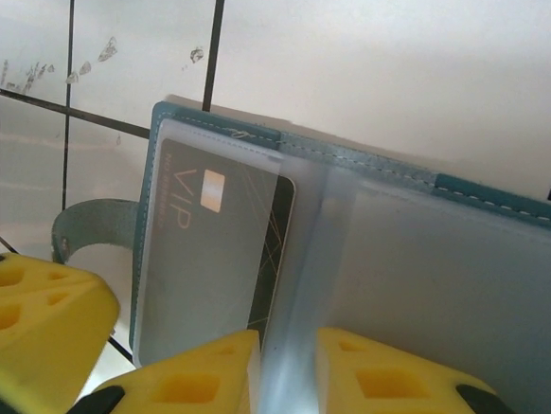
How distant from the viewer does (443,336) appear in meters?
0.078

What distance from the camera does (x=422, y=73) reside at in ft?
0.267

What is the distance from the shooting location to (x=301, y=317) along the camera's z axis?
9.6 cm

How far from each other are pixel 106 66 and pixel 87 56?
0.057 ft

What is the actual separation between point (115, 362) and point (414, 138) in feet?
0.548

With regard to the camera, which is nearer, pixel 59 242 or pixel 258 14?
pixel 258 14

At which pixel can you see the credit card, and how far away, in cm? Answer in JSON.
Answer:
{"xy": [214, 253], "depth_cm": 11.0}

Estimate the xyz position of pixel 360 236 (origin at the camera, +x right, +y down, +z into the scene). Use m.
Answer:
(0.020, 0.007, 0.086)

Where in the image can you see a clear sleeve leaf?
(304, 291)

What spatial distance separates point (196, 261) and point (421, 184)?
7.0 centimetres

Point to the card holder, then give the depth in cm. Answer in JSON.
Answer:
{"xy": [507, 206], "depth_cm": 7.0}

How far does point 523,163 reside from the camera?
0.234 feet

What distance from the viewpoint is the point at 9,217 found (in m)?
0.246

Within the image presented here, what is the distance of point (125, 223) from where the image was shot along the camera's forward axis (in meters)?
0.150

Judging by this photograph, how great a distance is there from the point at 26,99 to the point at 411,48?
217 mm

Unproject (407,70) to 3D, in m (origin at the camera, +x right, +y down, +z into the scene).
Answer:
(0.030, -0.031, 0.083)

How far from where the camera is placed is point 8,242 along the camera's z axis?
0.253m

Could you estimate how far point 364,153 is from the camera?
0.293ft

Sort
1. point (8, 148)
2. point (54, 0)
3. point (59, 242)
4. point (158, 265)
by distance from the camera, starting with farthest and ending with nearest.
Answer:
point (8, 148) > point (54, 0) > point (59, 242) > point (158, 265)

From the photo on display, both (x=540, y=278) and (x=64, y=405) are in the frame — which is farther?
(x=64, y=405)
